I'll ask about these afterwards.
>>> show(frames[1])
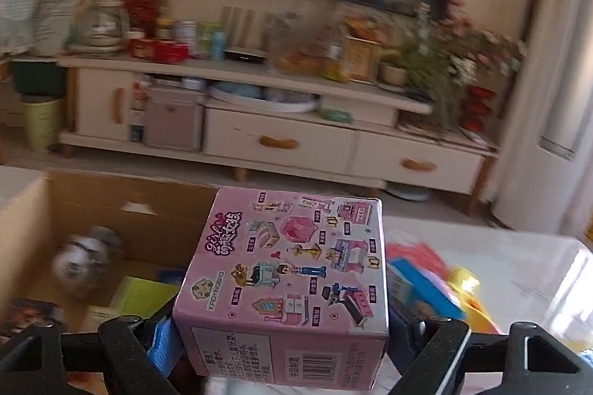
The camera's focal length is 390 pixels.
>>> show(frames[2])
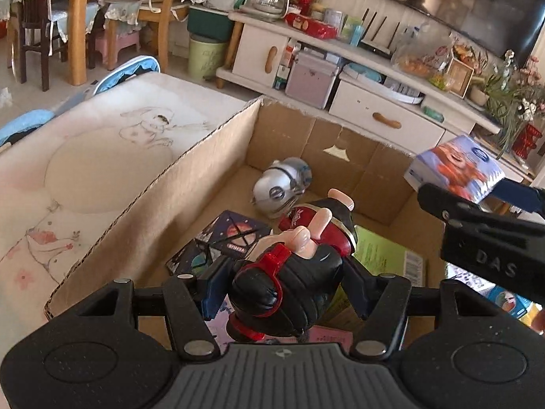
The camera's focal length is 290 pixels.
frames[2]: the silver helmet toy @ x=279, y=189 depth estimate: 0.268 meters
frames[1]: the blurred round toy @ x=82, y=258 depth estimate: 0.298 meters
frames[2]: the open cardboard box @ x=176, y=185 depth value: 0.196 meters
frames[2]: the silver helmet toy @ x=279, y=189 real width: 0.042 meters
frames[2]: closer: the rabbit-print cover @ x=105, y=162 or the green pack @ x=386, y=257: the green pack
